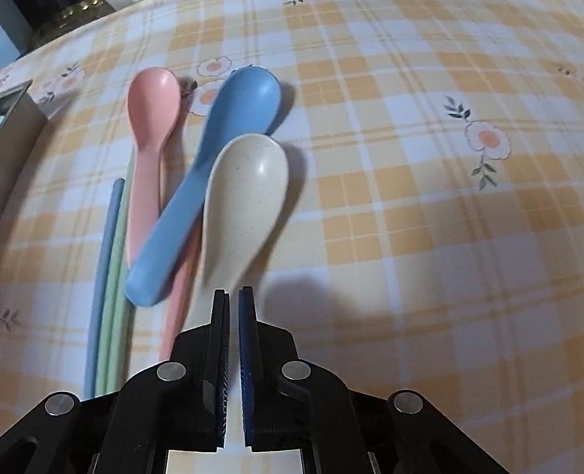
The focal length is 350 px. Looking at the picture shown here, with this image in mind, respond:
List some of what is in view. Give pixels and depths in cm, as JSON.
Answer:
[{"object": "cream spoon", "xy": [246, 199], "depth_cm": 16.5}]

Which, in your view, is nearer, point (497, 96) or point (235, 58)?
point (497, 96)

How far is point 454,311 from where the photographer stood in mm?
137

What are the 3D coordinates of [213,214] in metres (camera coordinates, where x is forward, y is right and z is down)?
(0.158, -0.036, -0.010)

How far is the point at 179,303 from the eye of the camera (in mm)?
151

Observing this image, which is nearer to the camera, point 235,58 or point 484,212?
point 484,212

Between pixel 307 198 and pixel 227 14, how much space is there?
22.6 cm

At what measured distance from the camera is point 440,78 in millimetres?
208

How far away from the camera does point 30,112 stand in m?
0.218

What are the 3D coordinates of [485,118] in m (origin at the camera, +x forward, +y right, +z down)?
(0.187, 0.122, -0.069)

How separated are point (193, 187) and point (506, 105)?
20.4cm

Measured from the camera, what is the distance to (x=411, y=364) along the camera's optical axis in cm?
13.0

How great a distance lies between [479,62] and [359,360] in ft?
0.740

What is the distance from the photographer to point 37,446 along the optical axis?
0.046 meters

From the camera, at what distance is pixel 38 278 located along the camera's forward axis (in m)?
0.166

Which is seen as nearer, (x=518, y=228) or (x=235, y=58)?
(x=518, y=228)

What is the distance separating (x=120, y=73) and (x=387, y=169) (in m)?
0.238

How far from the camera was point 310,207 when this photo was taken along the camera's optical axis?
0.171 meters
